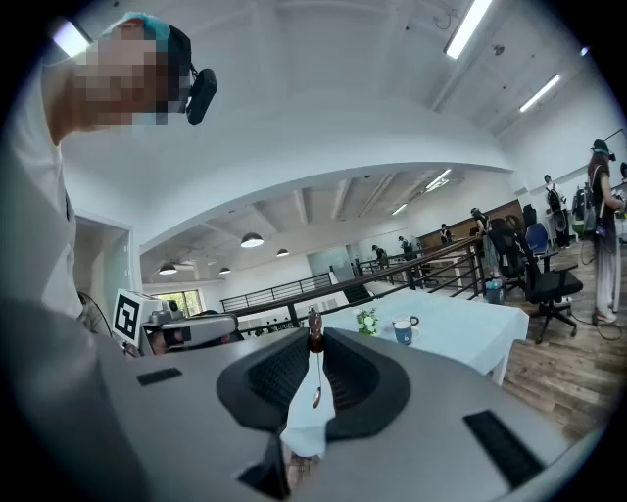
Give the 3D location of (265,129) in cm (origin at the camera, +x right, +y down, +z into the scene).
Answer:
(-67.4, -166.8, 163.0)

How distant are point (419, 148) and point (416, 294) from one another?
81.89 inches

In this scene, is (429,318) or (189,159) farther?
(189,159)

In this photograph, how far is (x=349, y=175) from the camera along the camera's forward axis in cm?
169.9

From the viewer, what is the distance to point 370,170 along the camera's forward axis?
5.500 ft

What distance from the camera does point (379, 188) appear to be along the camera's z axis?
490.7 centimetres

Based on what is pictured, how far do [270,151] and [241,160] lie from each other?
39.2 cm

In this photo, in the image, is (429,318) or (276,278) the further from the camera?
(276,278)

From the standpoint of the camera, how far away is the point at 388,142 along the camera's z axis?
5.392ft

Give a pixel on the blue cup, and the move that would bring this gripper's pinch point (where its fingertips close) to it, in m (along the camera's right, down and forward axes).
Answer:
(404, 331), offset (0.384, 0.286, 0.423)

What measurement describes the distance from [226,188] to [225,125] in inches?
46.45

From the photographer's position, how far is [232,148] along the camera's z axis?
5.256ft

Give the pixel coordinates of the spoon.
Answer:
(316,398)

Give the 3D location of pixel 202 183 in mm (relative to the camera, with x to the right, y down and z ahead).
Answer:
(-1477, -892, 1559)

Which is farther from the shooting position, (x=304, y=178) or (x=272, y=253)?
(x=272, y=253)

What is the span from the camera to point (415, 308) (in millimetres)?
846

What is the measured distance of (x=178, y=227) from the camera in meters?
1.578

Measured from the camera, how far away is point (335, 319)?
1.148 m

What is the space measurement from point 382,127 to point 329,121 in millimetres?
782
